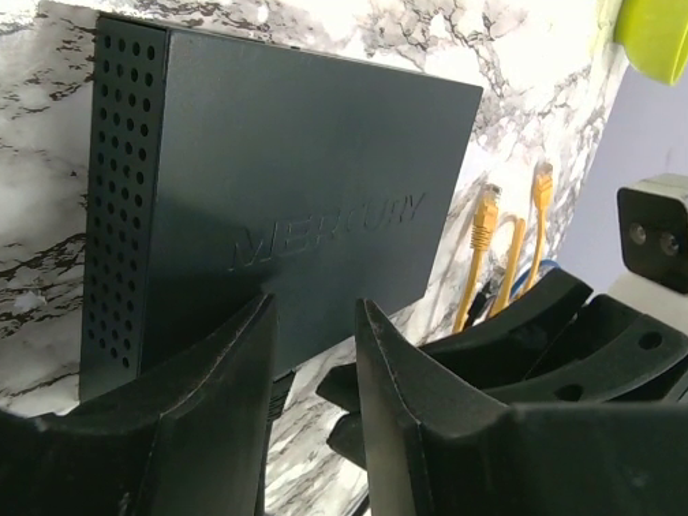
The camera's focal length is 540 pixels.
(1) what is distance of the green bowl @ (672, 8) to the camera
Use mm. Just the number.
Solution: 442
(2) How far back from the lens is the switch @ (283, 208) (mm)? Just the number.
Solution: 142
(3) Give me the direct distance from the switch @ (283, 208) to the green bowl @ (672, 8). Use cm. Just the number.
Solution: 46.0
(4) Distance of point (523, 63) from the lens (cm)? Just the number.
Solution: 32.5
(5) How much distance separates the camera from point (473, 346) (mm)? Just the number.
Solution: 225
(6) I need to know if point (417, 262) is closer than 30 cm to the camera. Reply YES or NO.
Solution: YES
